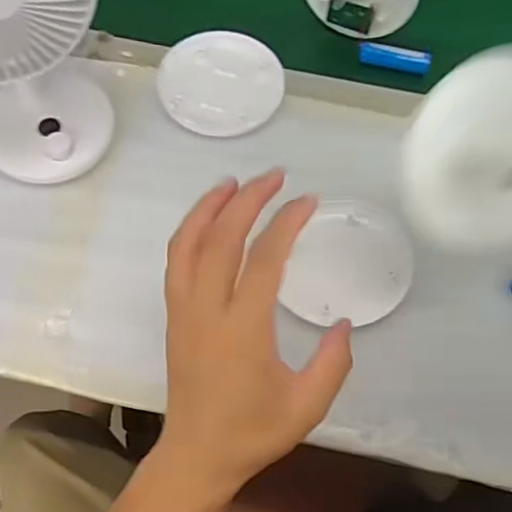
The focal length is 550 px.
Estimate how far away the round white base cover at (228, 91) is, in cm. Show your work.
Edge pixels: (156, 84), (284, 84)
Physical size ~ 11.7 cm
Size in the image = 284 - 156 = 128 px
Distance = focal length * physical size / size in the image = 550 * 11.7 / 128 = 50.3 cm
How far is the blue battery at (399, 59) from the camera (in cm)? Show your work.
Edge pixels: (359, 51), (431, 66)
Physical size ~ 7.1 cm
Size in the image = sqrt((431 - 359)**2 + (66 - 51)**2) = 74 px
Distance = focal length * physical size / size in the image = 550 * 7.1 / 74 = 52.8 cm
